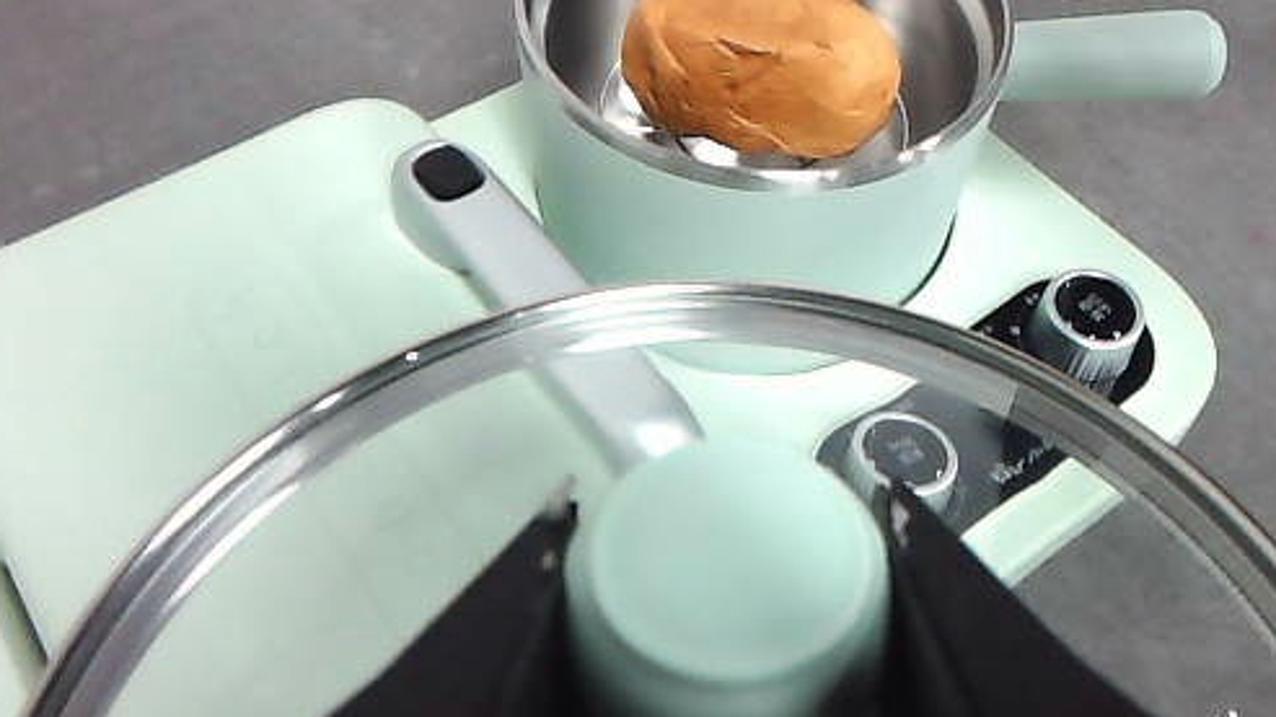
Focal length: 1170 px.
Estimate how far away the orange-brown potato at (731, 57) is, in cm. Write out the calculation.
Real size ≈ 8.7 cm
Edge pixels: (625, 36), (899, 91)
Size in the image = √((899 - 625)² + (91 - 36)²) = 279 px
Depth = focal length · real size / size in the image = 1170 · 8.7 / 279 = 36.5 cm
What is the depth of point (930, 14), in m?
0.393
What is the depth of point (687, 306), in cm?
17.4
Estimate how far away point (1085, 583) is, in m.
0.401
